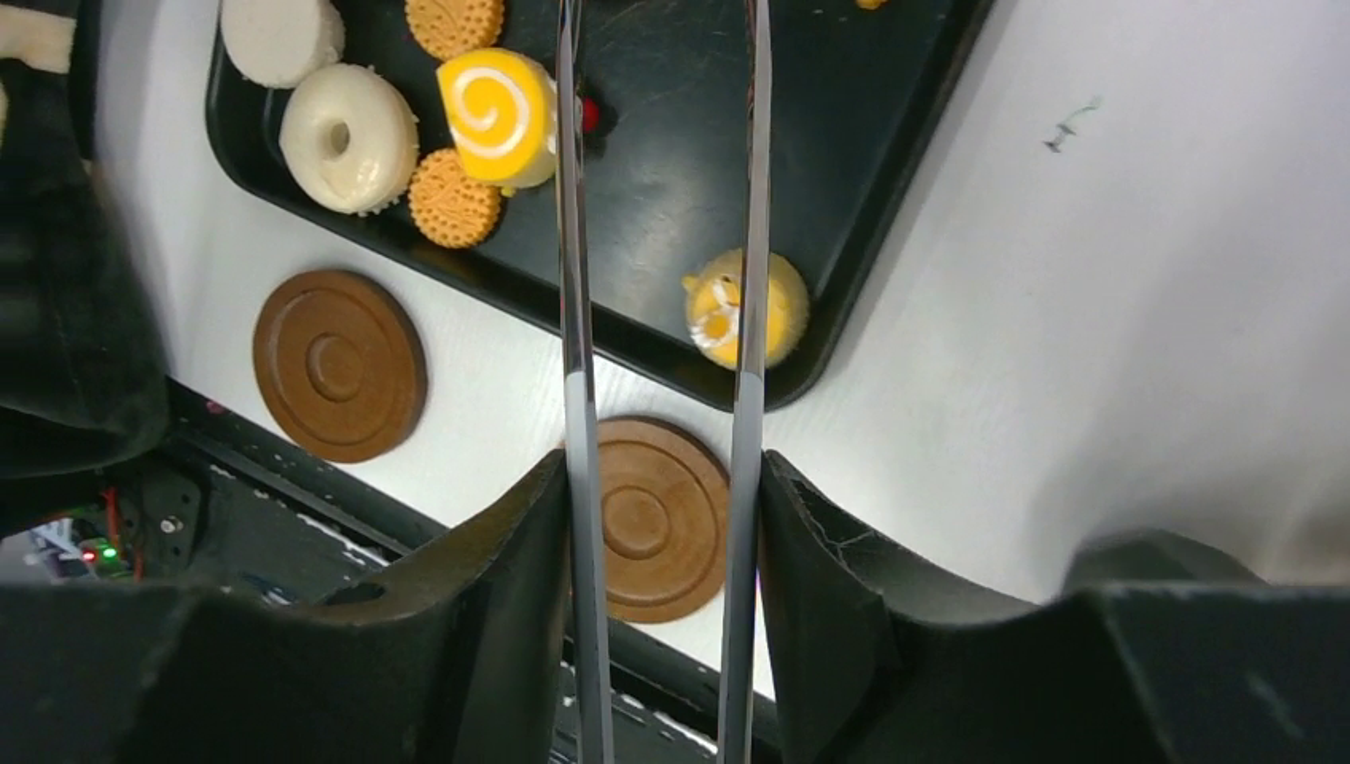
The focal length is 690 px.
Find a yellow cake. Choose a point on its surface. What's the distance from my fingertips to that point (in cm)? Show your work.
Where the fingertips would meet: pixel (664, 462), depth ≈ 15.0 cm
Yellow cake: pixel (494, 83), depth ≈ 29.7 cm
Forward = object depth − fingertip depth = 29.7 − 15.0 = 14.7 cm
Right of the fingertips ≈ -7.5 cm
Down from the fingertips ≈ -14.7 cm
Straight-line distance = √(forward² + right² + down²) = √(14.7² + (-7.5)² + (-14.7)²) = 22.1 cm
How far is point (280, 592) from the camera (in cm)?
43.3
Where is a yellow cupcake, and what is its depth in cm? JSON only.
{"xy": [710, 287], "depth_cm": 29.4}
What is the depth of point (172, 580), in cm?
45.3
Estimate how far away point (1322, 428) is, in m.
0.269
